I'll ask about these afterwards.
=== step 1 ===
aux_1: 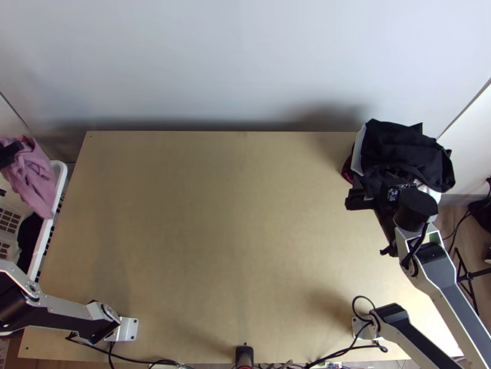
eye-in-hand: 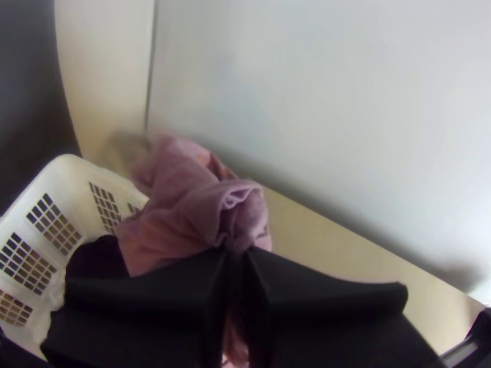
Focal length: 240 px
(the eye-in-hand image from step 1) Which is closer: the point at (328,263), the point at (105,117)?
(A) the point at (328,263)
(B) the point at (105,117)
A
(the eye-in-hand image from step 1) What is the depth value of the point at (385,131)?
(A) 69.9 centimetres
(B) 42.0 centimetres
B
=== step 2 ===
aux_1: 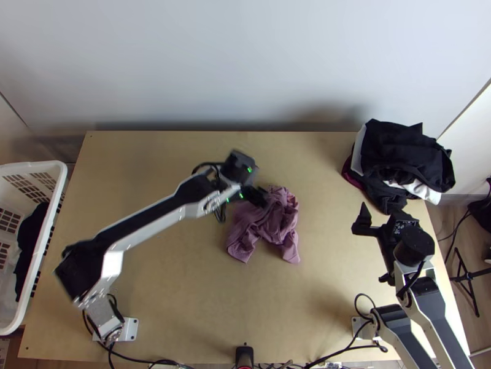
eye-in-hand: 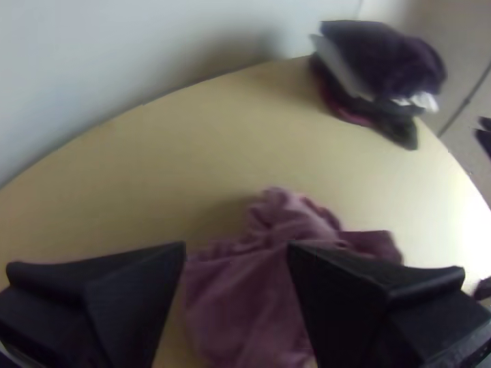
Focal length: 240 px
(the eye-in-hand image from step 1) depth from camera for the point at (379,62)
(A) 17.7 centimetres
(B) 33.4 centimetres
B
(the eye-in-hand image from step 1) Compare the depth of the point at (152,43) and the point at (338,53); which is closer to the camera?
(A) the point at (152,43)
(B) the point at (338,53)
B
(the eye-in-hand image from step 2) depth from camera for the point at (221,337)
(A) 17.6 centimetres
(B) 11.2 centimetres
A
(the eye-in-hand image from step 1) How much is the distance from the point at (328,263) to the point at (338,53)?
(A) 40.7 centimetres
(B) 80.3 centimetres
A
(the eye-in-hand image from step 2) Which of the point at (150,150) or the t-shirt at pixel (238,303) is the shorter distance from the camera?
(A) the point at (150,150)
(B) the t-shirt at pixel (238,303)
B
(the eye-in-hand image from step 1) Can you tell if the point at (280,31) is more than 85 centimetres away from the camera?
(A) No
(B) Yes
A
